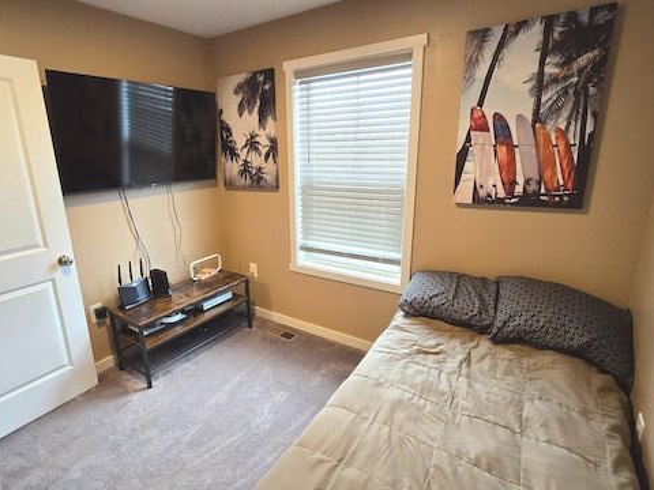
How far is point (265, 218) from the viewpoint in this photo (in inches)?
114

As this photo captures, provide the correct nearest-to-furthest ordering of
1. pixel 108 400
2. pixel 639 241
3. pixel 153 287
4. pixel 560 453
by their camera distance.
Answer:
pixel 560 453
pixel 639 241
pixel 108 400
pixel 153 287

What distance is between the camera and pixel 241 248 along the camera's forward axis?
312 centimetres

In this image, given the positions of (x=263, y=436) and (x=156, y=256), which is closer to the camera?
(x=263, y=436)

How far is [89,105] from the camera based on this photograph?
6.43 ft

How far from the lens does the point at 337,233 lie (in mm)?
2649

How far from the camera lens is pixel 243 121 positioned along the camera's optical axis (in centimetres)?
274

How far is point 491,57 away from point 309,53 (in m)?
1.16

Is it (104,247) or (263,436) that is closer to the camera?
(263,436)

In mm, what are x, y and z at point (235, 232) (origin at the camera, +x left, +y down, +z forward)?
(866, -119, 3112)

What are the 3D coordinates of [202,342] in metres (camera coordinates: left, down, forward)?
(1.02, 0.78, 2.69)

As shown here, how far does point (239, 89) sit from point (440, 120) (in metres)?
1.59

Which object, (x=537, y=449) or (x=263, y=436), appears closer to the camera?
(x=537, y=449)

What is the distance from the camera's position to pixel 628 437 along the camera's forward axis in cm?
127

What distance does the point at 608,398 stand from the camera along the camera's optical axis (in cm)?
140

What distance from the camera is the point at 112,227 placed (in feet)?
7.50

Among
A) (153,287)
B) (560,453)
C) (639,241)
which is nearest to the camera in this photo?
(560,453)

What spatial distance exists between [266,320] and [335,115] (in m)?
1.86

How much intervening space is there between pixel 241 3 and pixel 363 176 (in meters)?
1.34

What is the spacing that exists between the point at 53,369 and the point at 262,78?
94.6 inches

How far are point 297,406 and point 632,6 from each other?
2550 mm

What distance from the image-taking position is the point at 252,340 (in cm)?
277

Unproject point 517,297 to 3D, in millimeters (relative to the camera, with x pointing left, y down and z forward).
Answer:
(-948, 266, 1816)
